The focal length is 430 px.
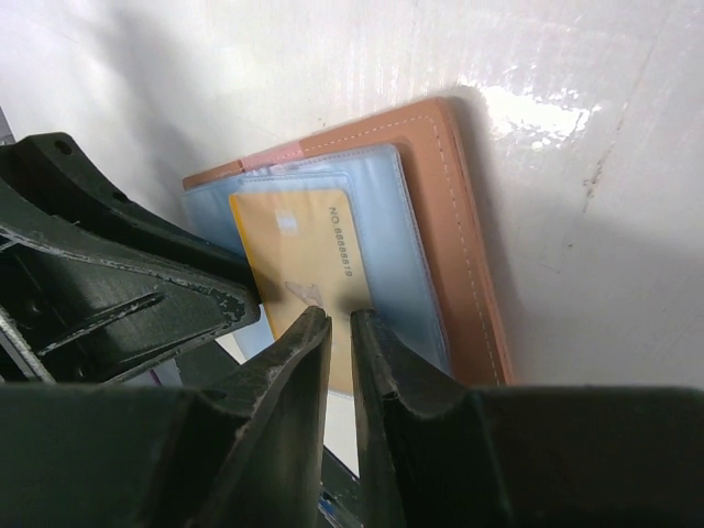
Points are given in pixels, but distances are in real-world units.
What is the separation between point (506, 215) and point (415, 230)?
0.02m

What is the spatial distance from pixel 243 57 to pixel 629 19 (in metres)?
0.11

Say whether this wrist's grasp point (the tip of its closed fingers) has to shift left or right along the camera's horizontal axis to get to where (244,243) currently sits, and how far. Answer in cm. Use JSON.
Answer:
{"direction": "left", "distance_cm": 4.0}

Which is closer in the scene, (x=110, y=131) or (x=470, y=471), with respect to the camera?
(x=470, y=471)

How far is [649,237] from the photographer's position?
82 millimetres

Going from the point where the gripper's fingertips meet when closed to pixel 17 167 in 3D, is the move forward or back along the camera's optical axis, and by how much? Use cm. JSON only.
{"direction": "forward", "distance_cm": 2.2}

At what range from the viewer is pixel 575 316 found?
3.85 inches

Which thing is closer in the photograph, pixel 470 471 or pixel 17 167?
pixel 470 471

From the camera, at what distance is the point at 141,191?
26.5 centimetres

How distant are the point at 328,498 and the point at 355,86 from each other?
0.803ft

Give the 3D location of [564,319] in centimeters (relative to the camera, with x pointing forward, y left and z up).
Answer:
(10.0, -5.0, -1.4)

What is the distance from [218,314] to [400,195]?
0.09 metres

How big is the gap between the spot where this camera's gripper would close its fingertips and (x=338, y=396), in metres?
0.07

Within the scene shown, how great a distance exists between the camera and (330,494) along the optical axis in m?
0.26

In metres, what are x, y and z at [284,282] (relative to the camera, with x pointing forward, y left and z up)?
(0.169, 0.025, -0.008)

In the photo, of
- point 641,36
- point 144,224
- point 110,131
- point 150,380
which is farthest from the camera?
point 150,380

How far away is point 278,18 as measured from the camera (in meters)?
0.12

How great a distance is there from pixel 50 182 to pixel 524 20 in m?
0.18

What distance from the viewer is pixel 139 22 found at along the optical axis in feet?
0.59

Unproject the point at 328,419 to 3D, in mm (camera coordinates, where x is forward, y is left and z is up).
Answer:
(217, 11, -80)

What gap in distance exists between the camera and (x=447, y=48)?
9.4cm

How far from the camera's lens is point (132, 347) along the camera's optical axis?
173 millimetres

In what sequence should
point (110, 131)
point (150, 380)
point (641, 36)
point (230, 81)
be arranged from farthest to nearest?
point (150, 380), point (110, 131), point (230, 81), point (641, 36)

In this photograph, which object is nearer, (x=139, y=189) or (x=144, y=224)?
(x=144, y=224)

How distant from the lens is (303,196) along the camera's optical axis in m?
0.14

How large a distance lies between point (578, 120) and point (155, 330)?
0.16 m

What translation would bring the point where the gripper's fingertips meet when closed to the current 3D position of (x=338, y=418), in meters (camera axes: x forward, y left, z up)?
(0.059, 0.003, -0.058)
